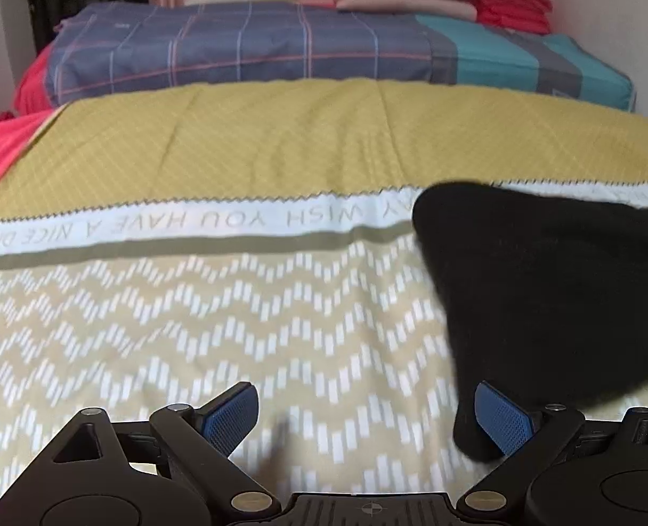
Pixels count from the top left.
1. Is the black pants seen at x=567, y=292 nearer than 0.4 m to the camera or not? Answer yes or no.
Yes
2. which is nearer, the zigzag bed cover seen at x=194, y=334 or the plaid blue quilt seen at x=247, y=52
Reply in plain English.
That's the zigzag bed cover.
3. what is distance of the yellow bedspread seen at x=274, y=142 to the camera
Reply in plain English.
Roughly 0.405 m from the viewpoint.
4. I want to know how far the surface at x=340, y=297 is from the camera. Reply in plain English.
I'd say 0.256 m.
